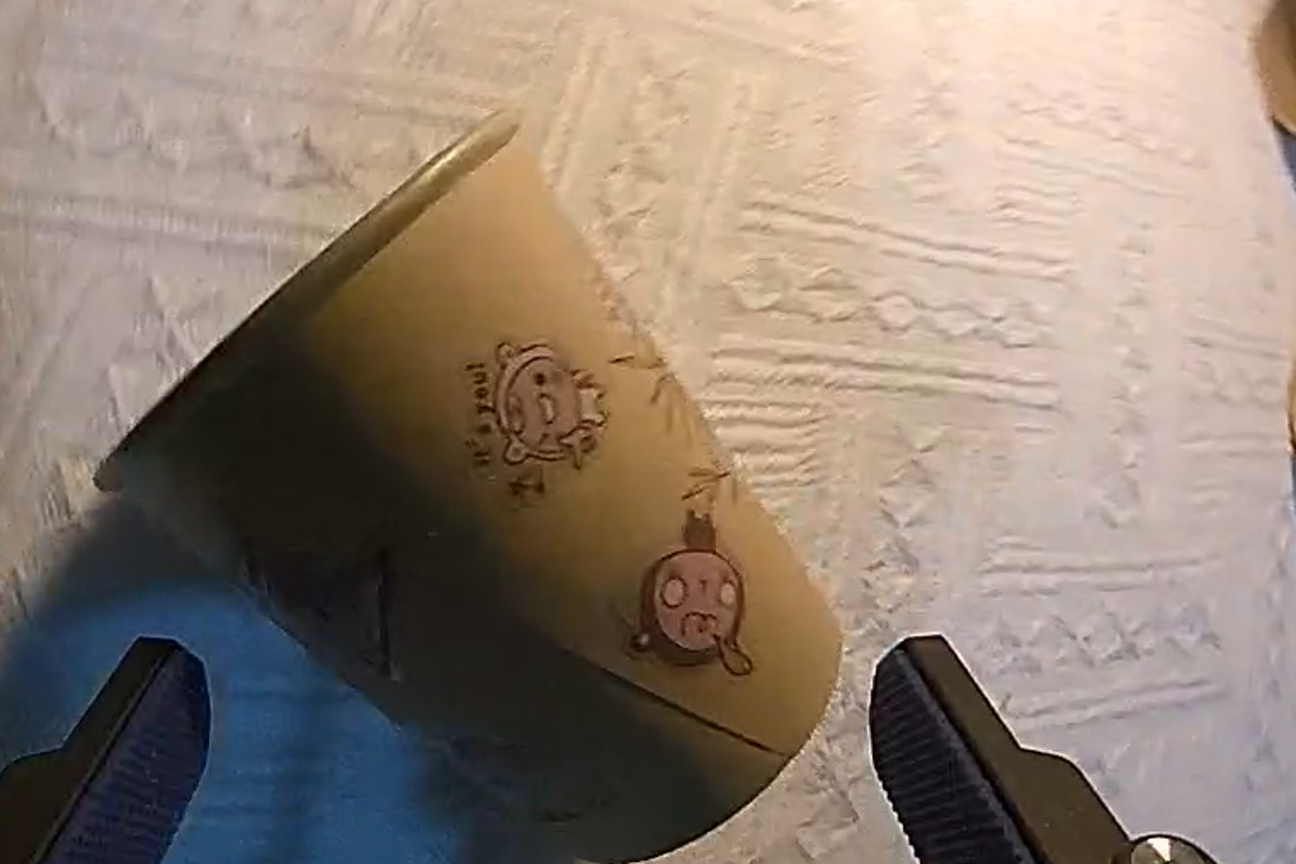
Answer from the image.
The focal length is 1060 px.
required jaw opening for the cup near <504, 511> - 2.1in
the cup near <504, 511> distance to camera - 4.3in
